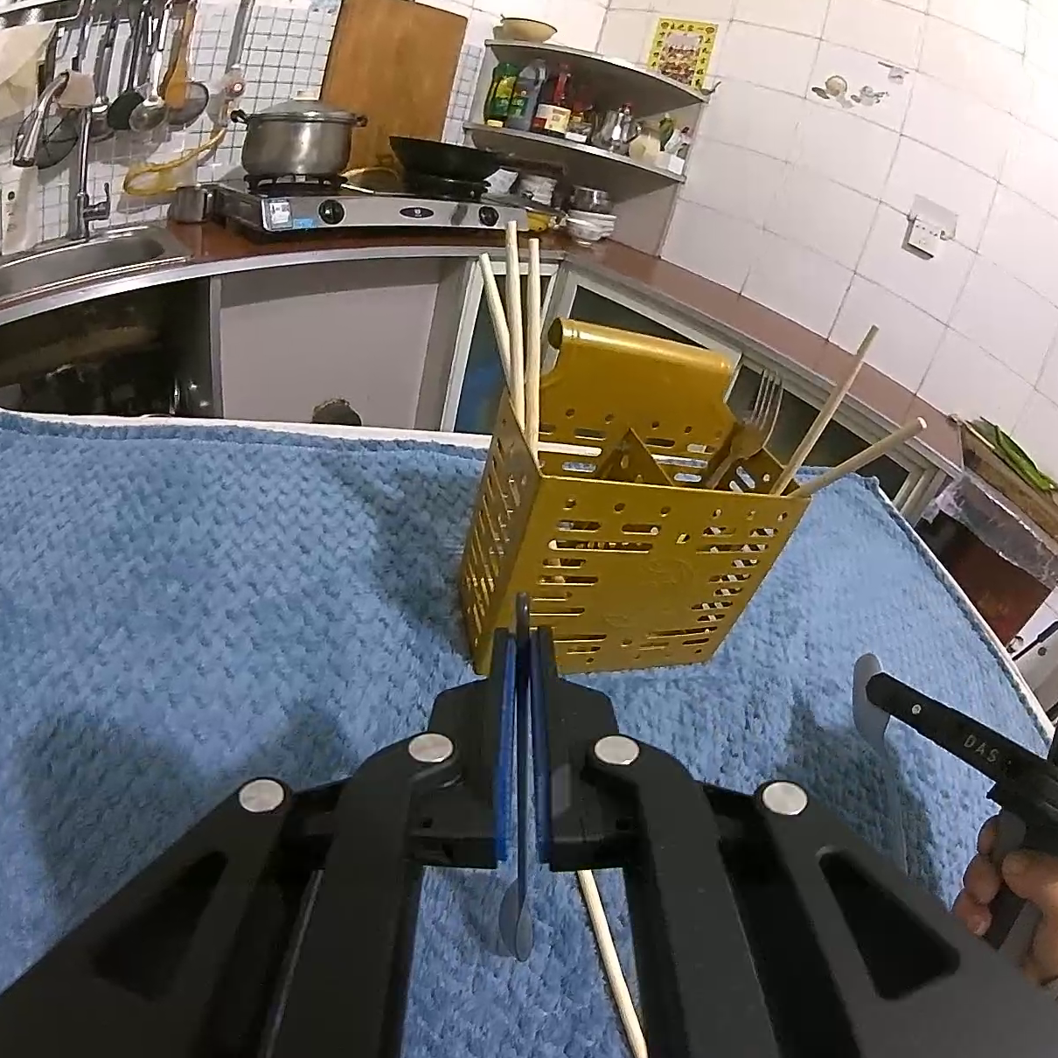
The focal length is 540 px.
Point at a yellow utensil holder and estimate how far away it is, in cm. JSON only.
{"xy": [640, 564], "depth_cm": 24.6}
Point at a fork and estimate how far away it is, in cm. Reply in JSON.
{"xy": [751, 434], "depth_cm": 29.3}
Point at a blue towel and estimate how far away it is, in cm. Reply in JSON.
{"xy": [100, 627], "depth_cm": 22.4}
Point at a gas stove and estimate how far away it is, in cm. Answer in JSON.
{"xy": [275, 209], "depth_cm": 80.4}
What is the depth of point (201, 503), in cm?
31.7
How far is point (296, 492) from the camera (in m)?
0.349
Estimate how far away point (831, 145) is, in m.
1.154
